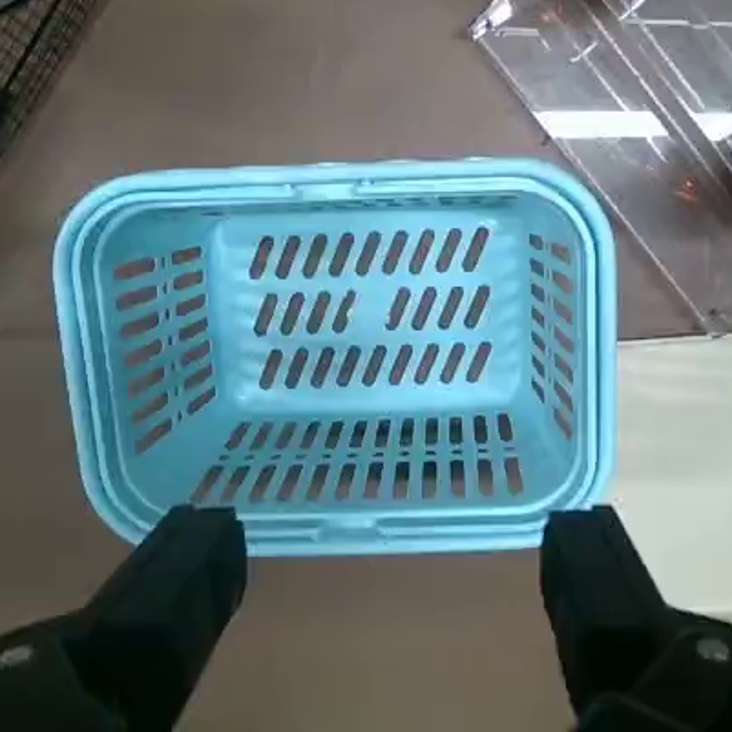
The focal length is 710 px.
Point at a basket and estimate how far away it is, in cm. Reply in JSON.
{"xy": [355, 356], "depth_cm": 59.3}
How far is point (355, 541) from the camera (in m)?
0.429
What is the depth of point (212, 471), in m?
0.498
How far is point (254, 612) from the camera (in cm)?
63.7
